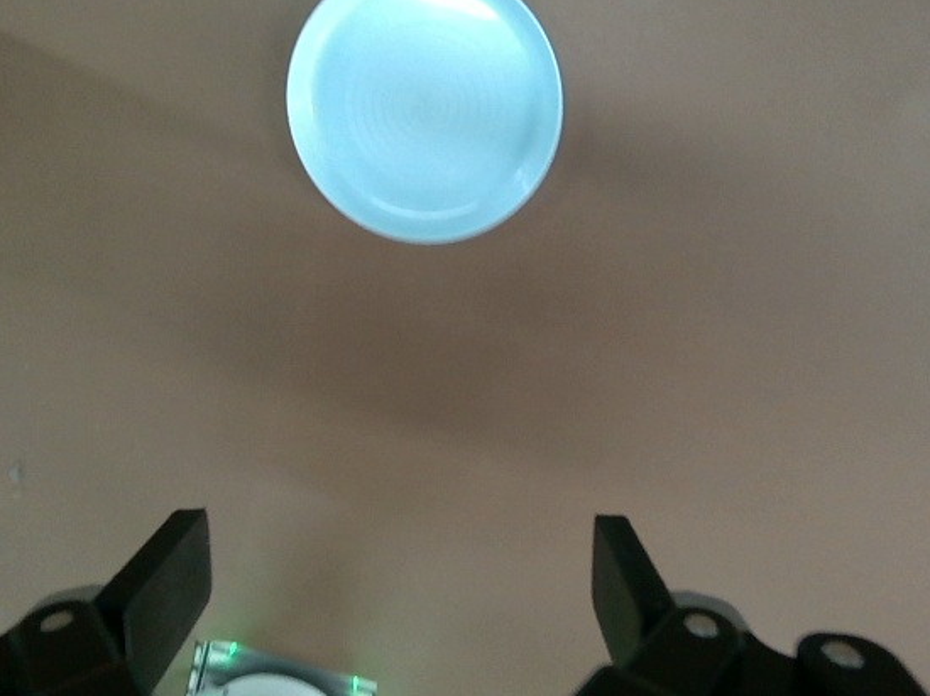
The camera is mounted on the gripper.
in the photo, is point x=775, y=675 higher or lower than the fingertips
Lower
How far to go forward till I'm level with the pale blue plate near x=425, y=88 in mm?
Approximately 304 mm
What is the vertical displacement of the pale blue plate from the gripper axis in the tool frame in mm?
Up 166 mm
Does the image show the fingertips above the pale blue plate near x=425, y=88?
No
